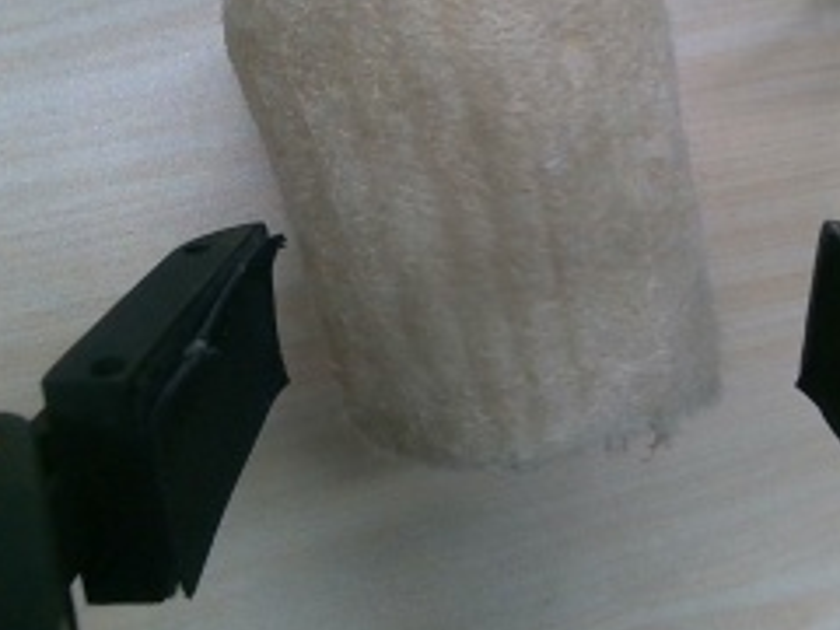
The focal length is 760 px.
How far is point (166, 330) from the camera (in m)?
0.072
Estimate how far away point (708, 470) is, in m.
0.168
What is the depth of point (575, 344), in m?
0.098
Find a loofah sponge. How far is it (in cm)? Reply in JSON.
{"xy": [449, 33], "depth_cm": 9.1}
